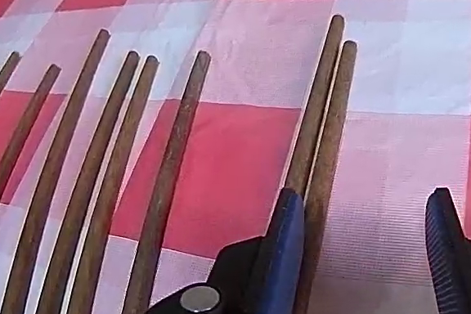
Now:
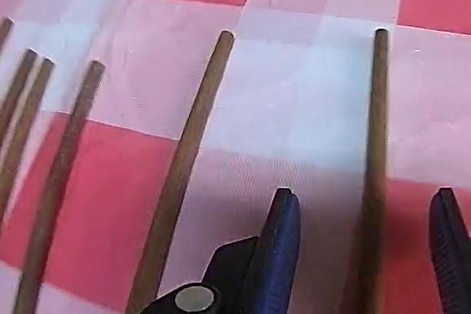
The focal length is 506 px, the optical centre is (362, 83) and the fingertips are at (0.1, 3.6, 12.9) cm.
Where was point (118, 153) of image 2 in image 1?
[233, 126]
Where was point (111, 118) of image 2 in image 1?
[224, 97]
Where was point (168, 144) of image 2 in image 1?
[285, 111]
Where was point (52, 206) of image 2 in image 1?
[170, 178]
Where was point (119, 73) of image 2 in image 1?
[226, 60]
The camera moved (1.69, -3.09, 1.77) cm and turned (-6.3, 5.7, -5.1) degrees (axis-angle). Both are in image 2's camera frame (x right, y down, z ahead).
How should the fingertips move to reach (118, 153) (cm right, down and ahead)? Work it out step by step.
In image 1: (233, 126)
Lens distortion: large, but it mostly cancels out here
With the camera's turn undone = (233, 126) rotated by (6.3, -5.7, 5.1) degrees = (177, 56)
Disparity in y = 56 - 153 = -97 px
Pixels from centre = 56 - 83 = -27 px
Depth = (focal length * move down - pixels from centre * move ahead) / disparity = (506 * (-3.09) - (-27) * 1.77) / (-97) = (-1563.54 - (-47.79)) / (-97) = -1515.75 / (-97) = 15.6 cm
Right of the camera: about -8.3 cm
Down from the camera: about 2.4 cm
From the fingertips = (right, down, depth) - fingertips = (-8.3, 2.4, 15.6) - (0.1, 3.6, 12.9) = (-8.4, -1.2, 2.7) cm
Would closing now pinch that exact spot? no
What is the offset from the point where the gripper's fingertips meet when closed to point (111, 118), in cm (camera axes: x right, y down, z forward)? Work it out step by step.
In image 1: (224, 97)
Lens distortion: large, but it mostly cancels out here
With the camera's turn undone = (224, 97) rotated by (6.3, -5.7, 5.1) degrees = (169, 26)
Disparity in y = 26 - 118 = -92 px
Pixels from centre = 26 - 83 = -57 px
Depth = (focal length * move down - pixels from centre * move ahead) / disparity = (506 * (-3.09) - (-57) * 1.77) / (-92) = (-1563.54 - (-100.89)) / (-92) = -1462.65 / (-92) = 15.9 cm
Right of the camera: about -8.6 cm
Down from the camera: about 1.2 cm
From the fingertips = (right, down, depth) - fingertips = (-8.6, 1.2, 15.9) - (0.1, 3.6, 12.9) = (-8.7, -2.4, 3.0) cm
Would closing now pinch that exact spot? no
